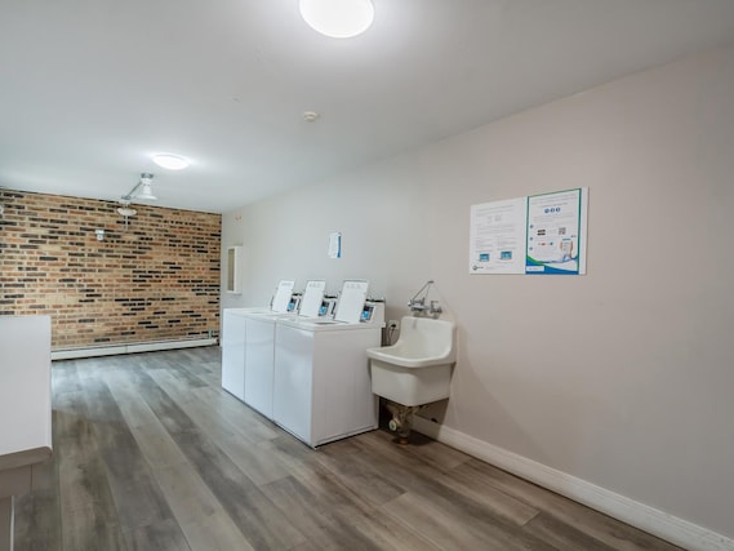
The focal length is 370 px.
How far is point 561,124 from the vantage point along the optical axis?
2190 mm

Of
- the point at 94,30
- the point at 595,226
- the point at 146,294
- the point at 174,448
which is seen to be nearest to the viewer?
the point at 94,30

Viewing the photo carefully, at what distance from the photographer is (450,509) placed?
2.01m

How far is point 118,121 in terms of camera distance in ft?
8.84

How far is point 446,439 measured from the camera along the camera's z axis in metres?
2.79

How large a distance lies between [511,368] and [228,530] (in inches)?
71.7

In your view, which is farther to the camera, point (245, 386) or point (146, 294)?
point (146, 294)

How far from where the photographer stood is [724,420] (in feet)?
5.37

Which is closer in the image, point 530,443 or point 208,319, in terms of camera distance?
point 530,443

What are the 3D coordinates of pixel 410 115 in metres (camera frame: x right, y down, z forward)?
(0.29, -1.06, 2.47)

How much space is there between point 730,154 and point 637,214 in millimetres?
420

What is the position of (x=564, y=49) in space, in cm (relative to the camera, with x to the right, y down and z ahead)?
(93, -106, 173)

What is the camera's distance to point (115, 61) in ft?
6.38

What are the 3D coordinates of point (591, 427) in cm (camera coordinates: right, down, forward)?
(124, 84, 204)

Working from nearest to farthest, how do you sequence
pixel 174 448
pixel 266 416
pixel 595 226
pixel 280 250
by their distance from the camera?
pixel 595 226
pixel 174 448
pixel 266 416
pixel 280 250

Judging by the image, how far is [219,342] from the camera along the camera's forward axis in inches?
257

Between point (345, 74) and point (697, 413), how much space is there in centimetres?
240

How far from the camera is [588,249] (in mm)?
2072

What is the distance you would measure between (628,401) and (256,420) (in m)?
2.73

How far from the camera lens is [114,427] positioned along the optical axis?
305 cm

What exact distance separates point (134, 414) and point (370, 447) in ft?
6.97

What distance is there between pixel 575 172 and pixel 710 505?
5.71ft

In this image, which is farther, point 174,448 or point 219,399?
point 219,399
